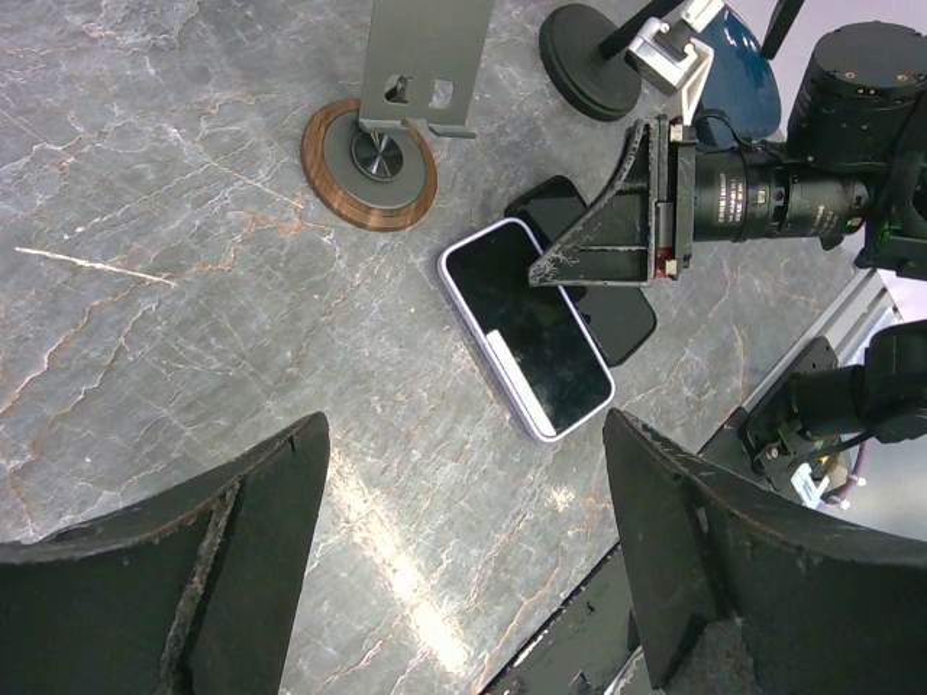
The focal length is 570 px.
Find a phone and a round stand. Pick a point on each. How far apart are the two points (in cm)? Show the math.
Phone: at (532, 336), depth ≈ 40.1 cm
Round stand: at (374, 180), depth ≈ 36.5 cm
Gap in the image plane ≈ 14.5 cm
Depth gap = 40.1 - 36.5 = 3.6 cm
Distance = √(gap in the image plane² + depth gap²) = √(14.5² + 3.6²) = 14.9 cm
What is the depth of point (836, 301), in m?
0.662
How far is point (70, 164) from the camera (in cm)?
28.7
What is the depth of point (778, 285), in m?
0.605
